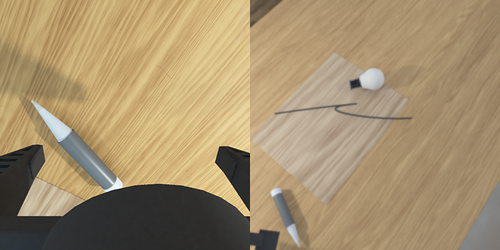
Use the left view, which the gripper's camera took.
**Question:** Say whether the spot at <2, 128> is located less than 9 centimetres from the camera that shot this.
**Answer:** no

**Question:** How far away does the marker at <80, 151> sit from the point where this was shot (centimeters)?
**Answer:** 15.9 centimetres

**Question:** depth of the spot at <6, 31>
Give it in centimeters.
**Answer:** 13.5 centimetres

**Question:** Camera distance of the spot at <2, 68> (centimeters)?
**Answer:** 14.6 centimetres

